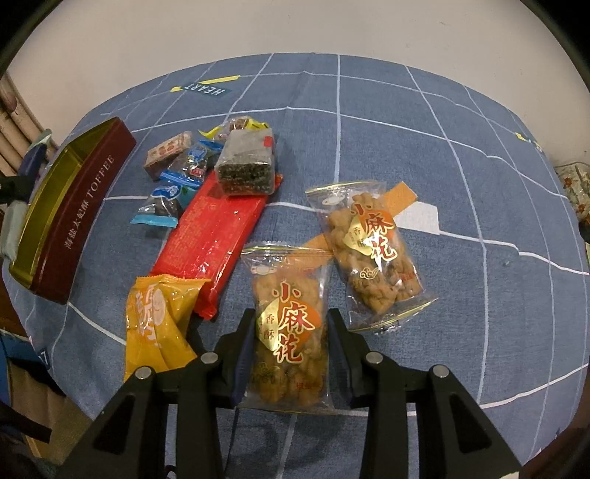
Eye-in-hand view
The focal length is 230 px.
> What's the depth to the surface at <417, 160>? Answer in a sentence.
The surface at <417, 160> appears at a camera distance of 17.1 centimetres.
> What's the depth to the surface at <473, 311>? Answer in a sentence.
The surface at <473, 311> appears at a camera distance of 11.6 centimetres.
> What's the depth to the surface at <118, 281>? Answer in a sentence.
The surface at <118, 281> appears at a camera distance of 14.8 centimetres.
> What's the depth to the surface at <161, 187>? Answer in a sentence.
The surface at <161, 187> appears at a camera distance of 15.3 centimetres.
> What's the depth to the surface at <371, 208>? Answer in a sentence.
The surface at <371, 208> appears at a camera distance of 13.3 centimetres.
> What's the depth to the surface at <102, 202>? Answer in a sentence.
The surface at <102, 202> appears at a camera distance of 19.1 centimetres.
